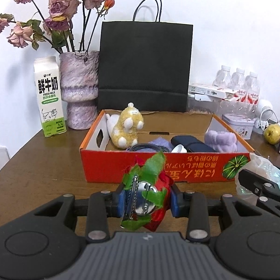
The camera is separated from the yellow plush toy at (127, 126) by thirty-seven centimetres.
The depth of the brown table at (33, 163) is thirty-five centimetres.
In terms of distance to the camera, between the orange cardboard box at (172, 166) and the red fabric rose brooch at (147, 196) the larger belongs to the orange cardboard box.
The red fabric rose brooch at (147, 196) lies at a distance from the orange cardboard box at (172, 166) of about eighteen centimetres.
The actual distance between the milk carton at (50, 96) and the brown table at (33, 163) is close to twenty centimetres.
